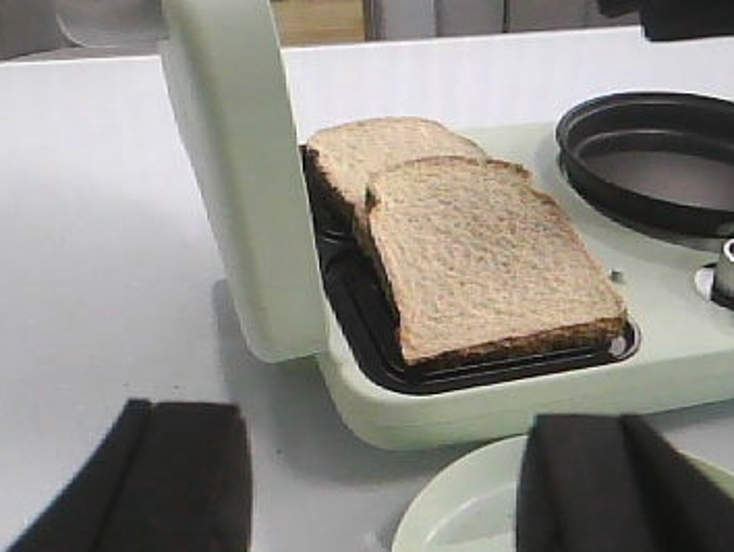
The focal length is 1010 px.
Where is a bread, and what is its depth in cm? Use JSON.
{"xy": [492, 277], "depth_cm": 48.5}
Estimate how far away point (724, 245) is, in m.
0.51
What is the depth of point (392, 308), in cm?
47.7
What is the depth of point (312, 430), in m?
0.50
